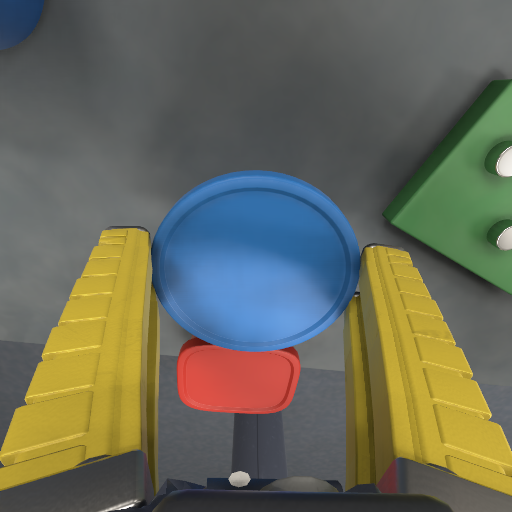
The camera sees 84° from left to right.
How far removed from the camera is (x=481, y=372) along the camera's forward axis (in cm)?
31.0

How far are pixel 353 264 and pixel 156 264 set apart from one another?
95mm

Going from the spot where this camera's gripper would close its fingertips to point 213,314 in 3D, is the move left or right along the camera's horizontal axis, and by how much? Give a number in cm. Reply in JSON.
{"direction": "left", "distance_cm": 2.3}

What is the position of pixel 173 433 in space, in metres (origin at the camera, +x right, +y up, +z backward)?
(-0.549, -1.182, -1.893)

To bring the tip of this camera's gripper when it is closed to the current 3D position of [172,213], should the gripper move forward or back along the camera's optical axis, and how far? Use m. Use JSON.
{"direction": "back", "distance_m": 0.023}

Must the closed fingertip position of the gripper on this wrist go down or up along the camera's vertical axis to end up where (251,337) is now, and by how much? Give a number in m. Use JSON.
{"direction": "down", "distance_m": 0.038}

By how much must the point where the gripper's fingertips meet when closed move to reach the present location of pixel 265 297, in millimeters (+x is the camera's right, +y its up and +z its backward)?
(5, -12, -3)

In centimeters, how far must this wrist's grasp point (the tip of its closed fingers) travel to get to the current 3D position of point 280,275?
1.3

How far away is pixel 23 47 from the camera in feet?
0.530

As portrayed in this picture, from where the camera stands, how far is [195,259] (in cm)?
13.8

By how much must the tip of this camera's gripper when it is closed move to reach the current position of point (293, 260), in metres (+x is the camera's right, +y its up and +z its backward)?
(0.018, 0.007, 0.008)

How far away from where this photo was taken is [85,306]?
0.083m

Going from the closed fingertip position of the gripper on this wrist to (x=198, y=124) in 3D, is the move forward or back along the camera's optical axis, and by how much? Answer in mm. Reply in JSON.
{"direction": "forward", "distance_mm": 36}

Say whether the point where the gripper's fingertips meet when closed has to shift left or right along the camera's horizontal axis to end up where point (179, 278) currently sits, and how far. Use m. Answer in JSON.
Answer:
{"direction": "left", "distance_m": 0.038}

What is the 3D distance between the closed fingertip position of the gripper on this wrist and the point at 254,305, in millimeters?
18

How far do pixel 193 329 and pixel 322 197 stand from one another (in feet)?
0.324

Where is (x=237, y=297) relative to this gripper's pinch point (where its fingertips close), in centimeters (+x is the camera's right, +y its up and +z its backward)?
(-0.9, -1.2, -0.3)

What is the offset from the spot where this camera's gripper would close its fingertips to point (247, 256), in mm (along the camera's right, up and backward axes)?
(-4, 9, 10)

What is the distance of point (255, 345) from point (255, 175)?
98 millimetres

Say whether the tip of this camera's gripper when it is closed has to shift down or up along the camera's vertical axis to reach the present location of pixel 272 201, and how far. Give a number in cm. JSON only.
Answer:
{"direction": "up", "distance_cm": 3.3}
